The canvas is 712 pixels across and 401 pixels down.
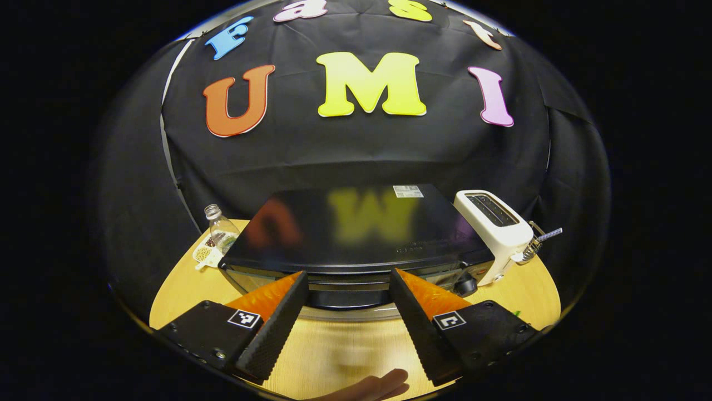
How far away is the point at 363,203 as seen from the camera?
254 mm

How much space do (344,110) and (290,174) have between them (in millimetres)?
279

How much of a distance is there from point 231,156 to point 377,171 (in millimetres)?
507

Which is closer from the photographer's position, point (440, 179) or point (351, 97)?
point (351, 97)

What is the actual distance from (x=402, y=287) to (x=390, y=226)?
10.0 cm

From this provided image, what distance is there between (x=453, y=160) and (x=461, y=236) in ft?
1.425

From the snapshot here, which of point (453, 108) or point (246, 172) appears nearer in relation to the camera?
point (453, 108)

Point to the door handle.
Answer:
(347, 298)

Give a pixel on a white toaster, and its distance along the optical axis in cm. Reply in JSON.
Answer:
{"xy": [492, 228], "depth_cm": 22.7}

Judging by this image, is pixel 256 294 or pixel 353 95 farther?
pixel 353 95

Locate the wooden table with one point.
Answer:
[183,284]

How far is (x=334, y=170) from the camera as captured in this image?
0.532 meters

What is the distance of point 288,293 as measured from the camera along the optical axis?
0.102 meters

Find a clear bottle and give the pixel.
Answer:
(221, 234)

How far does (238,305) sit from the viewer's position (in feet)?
0.243

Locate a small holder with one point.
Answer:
(534,242)

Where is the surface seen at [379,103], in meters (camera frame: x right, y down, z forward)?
(0.076, -0.340, 0.444)

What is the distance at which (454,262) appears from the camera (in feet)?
0.472

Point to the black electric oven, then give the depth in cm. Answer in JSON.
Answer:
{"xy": [356, 228], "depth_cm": 20.2}

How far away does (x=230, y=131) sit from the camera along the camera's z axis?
1.468 ft

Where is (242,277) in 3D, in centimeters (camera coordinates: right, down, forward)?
(-12.2, 8.9, 15.1)

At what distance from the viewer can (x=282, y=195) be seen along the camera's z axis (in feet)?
0.954

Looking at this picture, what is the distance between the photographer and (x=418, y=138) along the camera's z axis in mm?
480
